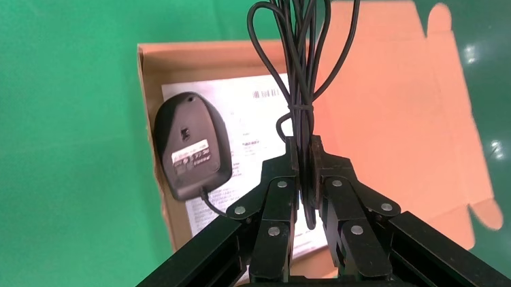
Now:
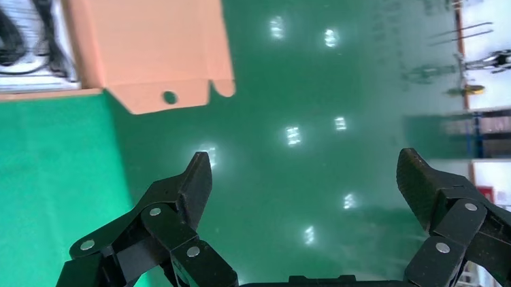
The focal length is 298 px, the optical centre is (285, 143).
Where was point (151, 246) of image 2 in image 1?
on the gripper
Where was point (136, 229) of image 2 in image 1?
on the gripper
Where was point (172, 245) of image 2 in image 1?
on the gripper
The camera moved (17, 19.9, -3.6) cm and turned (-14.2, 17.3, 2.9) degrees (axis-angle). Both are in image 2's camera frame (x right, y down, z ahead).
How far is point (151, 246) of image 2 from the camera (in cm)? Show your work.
In image 1: it moves with the camera, so can't triangulate
Depth ~ 9.8 cm
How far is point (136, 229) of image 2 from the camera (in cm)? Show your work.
In image 1: it moves with the camera, so can't triangulate
Depth ~ 9.9 cm
